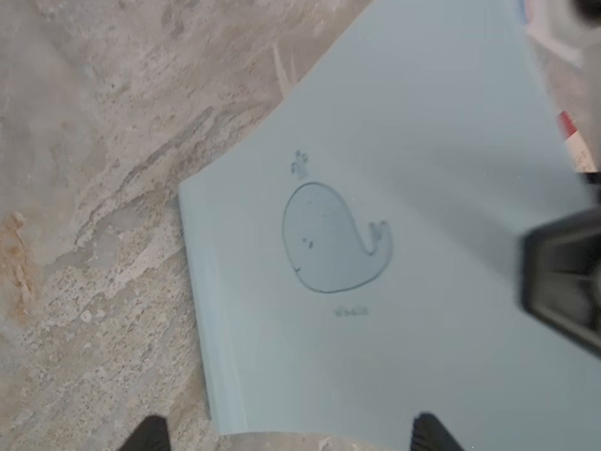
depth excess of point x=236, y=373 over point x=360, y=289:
91 millimeters.
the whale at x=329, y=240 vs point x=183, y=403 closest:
The whale at x=329, y=240.
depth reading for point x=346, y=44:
149 millimeters.
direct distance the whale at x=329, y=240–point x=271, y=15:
262 millimeters.
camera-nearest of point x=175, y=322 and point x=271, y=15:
Point x=175, y=322.
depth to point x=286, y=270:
204 millimeters.
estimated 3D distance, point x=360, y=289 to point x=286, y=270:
49 millimeters.
